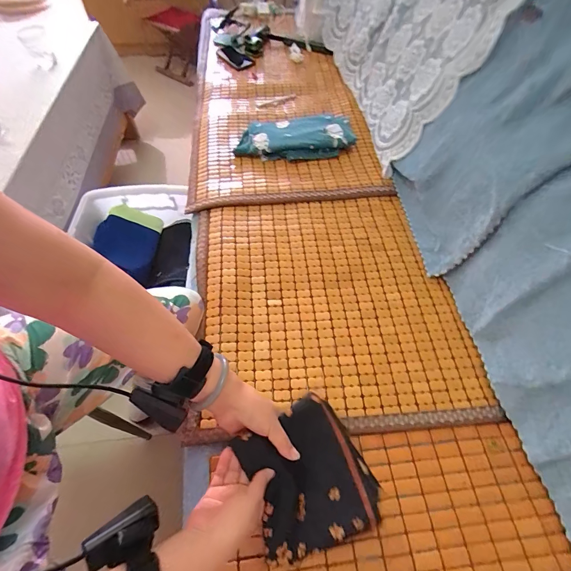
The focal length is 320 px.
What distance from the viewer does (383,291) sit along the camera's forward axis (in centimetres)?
63.7

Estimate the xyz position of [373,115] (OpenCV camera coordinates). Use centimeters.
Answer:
(24.1, -46.5, 88.4)

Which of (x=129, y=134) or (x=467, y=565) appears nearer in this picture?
(x=467, y=565)

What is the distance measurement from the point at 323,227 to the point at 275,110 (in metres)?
0.489

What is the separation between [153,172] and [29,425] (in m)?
1.482

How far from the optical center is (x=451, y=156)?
2.085ft

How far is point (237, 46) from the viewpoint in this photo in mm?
1141

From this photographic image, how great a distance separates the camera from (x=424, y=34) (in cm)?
73.1

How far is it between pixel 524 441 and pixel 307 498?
341 millimetres

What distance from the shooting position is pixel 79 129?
1048mm

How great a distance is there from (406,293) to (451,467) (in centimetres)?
29.7

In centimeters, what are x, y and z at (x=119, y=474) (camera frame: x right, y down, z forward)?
(-41.7, 47.3, 80.8)

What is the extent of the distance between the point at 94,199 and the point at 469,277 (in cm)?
101.9

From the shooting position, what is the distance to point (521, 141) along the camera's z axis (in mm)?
515

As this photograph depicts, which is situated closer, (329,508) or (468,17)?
(329,508)

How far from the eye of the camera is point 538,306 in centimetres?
47.4

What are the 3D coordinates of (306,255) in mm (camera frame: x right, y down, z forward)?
(44, -62, 678)

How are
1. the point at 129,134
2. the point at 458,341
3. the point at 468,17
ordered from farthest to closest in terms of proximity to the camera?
the point at 129,134, the point at 468,17, the point at 458,341

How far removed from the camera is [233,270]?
647 millimetres

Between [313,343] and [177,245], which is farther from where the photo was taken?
[177,245]

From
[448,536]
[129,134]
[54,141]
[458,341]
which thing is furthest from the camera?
[129,134]

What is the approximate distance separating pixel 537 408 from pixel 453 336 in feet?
0.521

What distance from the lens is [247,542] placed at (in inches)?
17.16
